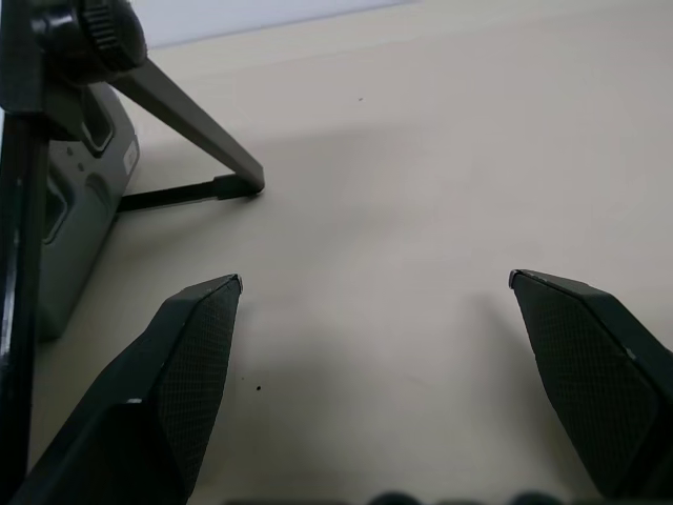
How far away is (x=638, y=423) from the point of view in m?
0.060

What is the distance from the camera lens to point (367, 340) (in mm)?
108

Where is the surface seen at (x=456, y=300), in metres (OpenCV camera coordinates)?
(0.034, 0.013, 0.113)

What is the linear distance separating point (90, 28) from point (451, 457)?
11.2cm

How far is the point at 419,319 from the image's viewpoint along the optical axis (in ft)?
0.363

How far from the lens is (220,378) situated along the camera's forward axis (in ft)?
0.272

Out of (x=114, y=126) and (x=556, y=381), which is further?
(x=114, y=126)

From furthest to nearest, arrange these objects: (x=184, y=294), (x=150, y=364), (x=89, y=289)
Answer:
1. (x=89, y=289)
2. (x=184, y=294)
3. (x=150, y=364)

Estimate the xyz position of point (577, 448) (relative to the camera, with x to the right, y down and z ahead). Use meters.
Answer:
(0.045, 0.036, 0.075)

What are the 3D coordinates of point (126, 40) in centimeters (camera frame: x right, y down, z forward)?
(-4.1, -4.2, 8.2)

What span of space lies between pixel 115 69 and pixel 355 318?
0.080 meters

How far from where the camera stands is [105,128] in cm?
16.0

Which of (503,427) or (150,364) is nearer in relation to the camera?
(150,364)

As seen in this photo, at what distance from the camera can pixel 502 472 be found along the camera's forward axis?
0.082m

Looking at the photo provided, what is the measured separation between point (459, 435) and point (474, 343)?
0.94 inches

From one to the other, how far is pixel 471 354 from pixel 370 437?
3.2cm

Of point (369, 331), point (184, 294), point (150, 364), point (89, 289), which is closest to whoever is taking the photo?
point (150, 364)

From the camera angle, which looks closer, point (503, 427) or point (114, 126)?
point (503, 427)

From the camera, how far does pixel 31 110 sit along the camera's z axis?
7.8 cm

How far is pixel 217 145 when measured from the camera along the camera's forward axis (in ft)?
0.415

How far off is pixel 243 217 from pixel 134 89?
6.4 centimetres

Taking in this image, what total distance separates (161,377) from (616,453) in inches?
2.82

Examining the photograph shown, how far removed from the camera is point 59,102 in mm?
83
